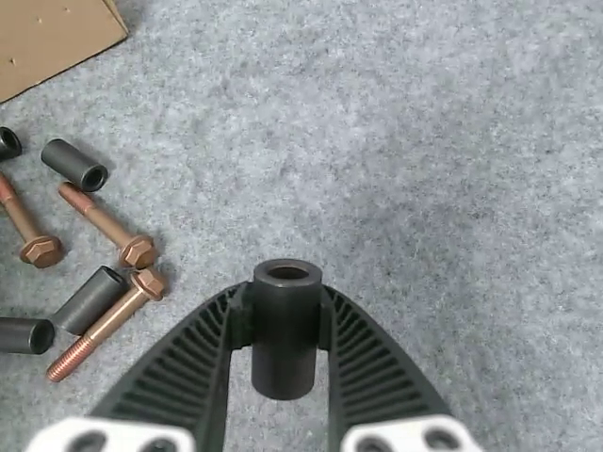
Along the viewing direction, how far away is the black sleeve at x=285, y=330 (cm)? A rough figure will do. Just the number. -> 12
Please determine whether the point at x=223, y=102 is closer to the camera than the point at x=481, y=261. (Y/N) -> N
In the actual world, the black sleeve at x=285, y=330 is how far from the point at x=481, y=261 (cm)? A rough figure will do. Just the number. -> 14
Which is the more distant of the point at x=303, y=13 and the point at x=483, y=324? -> point at x=303, y=13
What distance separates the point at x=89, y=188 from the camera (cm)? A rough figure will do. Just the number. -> 25
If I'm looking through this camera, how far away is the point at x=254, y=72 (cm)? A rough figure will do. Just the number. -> 27
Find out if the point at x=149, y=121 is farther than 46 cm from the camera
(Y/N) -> N
